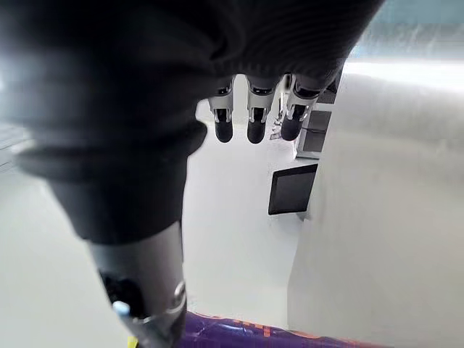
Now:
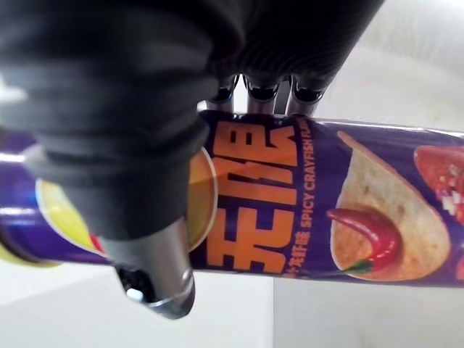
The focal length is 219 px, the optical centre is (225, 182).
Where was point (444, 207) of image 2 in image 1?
out of view
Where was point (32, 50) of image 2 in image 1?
on the gripper
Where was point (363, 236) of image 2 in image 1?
out of view
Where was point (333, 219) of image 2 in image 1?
out of view
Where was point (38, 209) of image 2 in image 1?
out of view
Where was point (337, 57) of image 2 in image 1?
on the gripper
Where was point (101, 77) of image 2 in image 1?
on the gripper
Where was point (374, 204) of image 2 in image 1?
out of view
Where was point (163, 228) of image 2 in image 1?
on the gripper
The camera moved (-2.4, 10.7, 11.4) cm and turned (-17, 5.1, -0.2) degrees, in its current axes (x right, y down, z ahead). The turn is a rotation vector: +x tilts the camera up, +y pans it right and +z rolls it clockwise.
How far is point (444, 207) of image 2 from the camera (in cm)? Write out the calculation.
In image 1: out of view, so can't triangulate
Depth ≈ 8.6 cm
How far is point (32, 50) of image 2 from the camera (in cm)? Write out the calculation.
In image 1: it moves with the camera, so can't triangulate
Depth ≈ 3.6 cm
